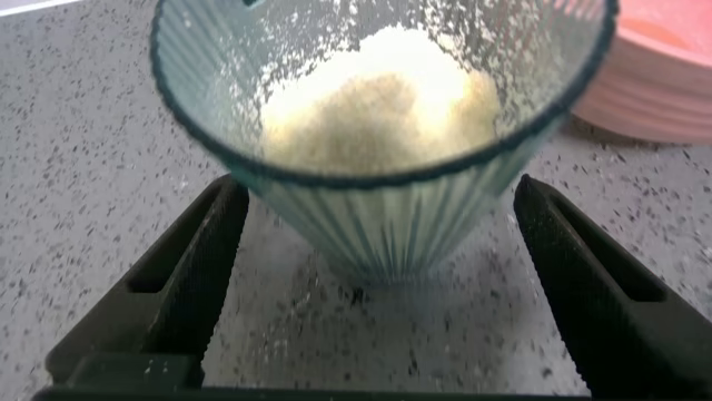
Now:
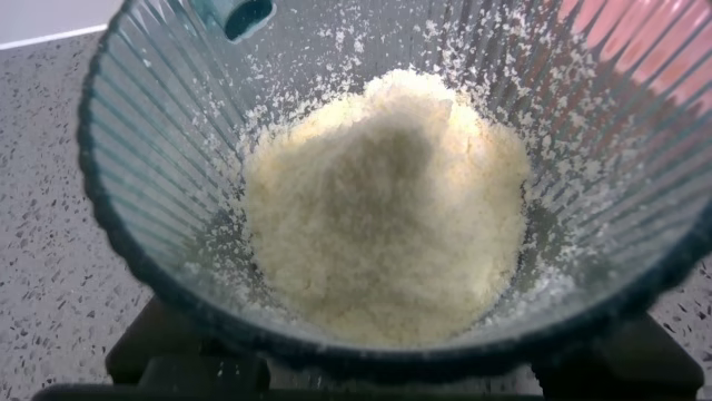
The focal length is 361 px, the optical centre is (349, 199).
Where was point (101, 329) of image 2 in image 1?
[126, 252]
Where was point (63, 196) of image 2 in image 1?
[83, 144]
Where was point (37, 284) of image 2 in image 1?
[65, 218]
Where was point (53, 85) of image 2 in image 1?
[65, 45]
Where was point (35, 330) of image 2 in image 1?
[67, 255]
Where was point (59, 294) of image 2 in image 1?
[86, 226]
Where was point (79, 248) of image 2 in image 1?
[101, 187]
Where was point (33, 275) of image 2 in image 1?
[62, 211]
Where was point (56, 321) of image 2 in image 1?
[85, 247]
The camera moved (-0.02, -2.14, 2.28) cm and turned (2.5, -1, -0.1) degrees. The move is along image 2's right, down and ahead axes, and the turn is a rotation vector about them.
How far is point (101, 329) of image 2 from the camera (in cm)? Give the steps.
In image 1: (126, 252)
Lens distortion: small
With the camera's turn undone = (126, 252) rotated by (-2.5, 1, 0.1) degrees = (133, 267)
Disparity in y = 267 - 329 = -62 px
Pixels from centre = 267 - 199 = 68 px
Depth = (focal length * move down - pixels from centre * move ahead) / disparity = (361 * (-2.14) - 68 * 2.28) / (-62) = (-772.54 - 155.04) / (-62) = -927.58 / (-62) = 15.0 cm
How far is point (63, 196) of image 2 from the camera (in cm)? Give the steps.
In image 1: (83, 144)
Lens distortion: small
With the camera's turn undone = (83, 144) rotated by (-2.5, 1, 0.1) degrees = (94, 160)
Disparity in y = 160 - 196 = -36 px
Pixels from centre = 160 - 199 = -39 px
Depth = (focal length * move down - pixels from centre * move ahead) / disparity = (361 * (-2.14) - (-39) * 2.28) / (-36) = (-772.54 - (-88.92)) / (-36) = -683.62 / (-36) = 19.0 cm
